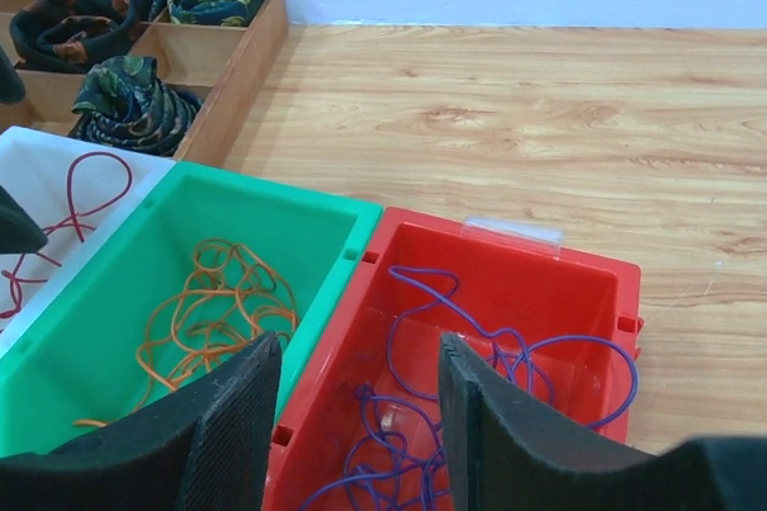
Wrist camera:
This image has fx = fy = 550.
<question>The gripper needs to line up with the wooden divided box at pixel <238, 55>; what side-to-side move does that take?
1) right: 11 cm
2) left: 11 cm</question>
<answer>2) left: 11 cm</answer>
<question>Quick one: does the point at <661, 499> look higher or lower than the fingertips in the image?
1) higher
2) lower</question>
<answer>2) lower</answer>
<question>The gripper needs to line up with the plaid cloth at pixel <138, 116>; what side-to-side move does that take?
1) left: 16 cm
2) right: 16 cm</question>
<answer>1) left: 16 cm</answer>
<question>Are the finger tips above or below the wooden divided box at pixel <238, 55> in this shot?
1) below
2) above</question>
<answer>1) below</answer>
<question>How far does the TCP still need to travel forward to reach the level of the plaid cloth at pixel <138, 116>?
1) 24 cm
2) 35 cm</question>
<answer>1) 24 cm</answer>
